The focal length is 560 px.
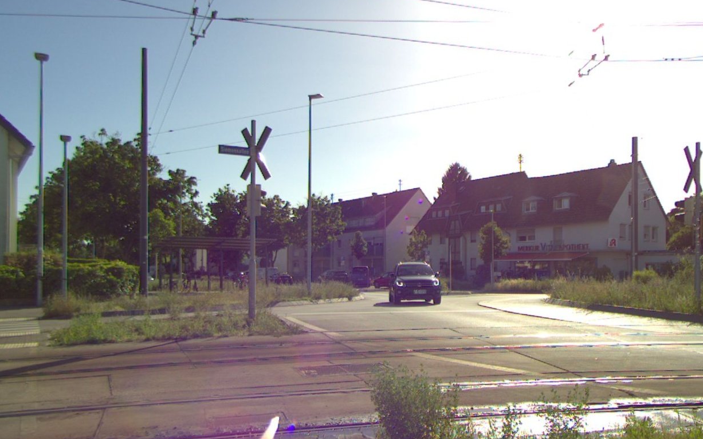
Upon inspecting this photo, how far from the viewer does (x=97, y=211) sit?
1832 inches

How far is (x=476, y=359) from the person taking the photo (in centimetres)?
848

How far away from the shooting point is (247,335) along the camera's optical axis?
1118 centimetres

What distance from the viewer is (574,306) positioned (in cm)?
1629

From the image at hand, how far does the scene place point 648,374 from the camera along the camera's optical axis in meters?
7.27

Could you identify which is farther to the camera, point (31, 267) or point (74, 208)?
point (74, 208)

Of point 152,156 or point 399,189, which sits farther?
point 399,189

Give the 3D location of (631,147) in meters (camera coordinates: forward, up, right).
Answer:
(40.64, 5.07, 20.49)

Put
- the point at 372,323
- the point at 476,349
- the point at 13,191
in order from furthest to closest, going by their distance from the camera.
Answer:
the point at 13,191 > the point at 372,323 > the point at 476,349

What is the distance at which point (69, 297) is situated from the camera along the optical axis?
60.1ft

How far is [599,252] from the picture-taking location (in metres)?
47.1

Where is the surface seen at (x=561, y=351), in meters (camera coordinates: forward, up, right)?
(9.09, -2.11, 3.50)

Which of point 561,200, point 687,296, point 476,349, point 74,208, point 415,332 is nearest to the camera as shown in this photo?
point 476,349

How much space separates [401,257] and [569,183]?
26968 millimetres

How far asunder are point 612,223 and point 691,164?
3468 cm

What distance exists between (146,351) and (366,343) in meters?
3.69

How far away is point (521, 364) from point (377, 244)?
6495cm

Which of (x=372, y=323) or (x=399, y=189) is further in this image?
(x=399, y=189)

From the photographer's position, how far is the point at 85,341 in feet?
34.0

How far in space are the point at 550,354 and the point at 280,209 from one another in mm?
69847

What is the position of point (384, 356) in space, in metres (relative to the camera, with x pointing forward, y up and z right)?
(8.71, -2.06, 0.52)

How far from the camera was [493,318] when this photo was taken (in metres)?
13.8

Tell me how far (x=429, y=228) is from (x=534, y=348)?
5537 centimetres
